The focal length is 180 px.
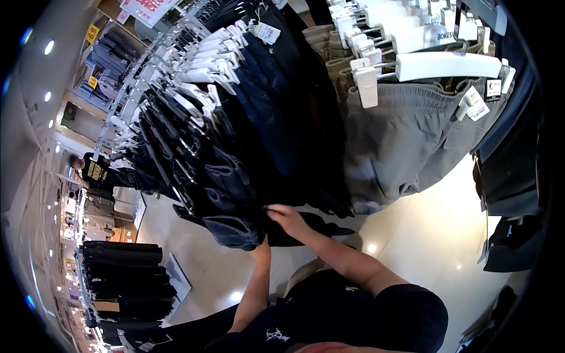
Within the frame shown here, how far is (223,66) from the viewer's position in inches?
10.24

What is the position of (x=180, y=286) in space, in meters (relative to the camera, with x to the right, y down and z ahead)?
(-1.102, 1.428, 1.589)

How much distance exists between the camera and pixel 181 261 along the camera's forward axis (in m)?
1.717

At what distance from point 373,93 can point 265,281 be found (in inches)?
19.91

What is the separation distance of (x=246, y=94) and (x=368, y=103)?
20.2 centimetres

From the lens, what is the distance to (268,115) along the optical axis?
33.6 centimetres

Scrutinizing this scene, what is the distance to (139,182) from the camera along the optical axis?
19.72 inches

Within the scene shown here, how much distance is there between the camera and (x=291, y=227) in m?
0.388

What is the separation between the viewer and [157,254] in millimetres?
1588

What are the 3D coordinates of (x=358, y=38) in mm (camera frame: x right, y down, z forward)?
(108, -162, 169)

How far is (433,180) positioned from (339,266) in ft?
1.194

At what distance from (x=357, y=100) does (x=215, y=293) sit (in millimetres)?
2142

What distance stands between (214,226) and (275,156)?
24.9 cm

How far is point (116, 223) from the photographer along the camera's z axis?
2.014 m

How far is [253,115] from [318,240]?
0.294m

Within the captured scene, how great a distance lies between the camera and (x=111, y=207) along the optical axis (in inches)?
68.84

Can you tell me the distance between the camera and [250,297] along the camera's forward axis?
396 mm

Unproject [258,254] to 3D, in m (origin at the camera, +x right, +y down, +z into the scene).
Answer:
(-0.042, 0.248, 0.462)
